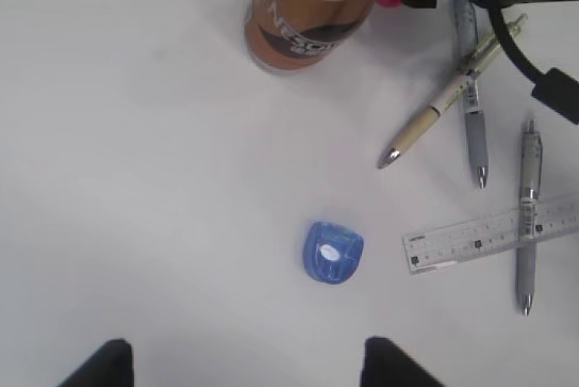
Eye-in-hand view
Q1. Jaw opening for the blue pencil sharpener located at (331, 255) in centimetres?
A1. about 3.7 cm

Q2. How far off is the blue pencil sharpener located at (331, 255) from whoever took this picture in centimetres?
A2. about 35.1 cm

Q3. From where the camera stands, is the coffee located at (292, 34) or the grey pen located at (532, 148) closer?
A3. the coffee

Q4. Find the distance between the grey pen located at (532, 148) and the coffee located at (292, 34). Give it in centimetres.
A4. about 22.3 cm

